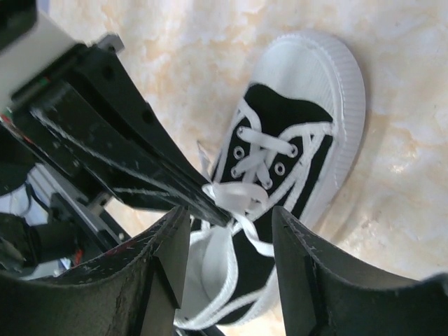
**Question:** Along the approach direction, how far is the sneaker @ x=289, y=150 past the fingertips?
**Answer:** 6.7 centimeters forward.

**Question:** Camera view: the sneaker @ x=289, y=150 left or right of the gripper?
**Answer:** Right, judging by the image.

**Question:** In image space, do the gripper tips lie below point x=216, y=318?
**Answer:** No.

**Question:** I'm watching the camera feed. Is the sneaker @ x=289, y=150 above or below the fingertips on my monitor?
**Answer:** The sneaker @ x=289, y=150 appears above the fingertips in the camera image.

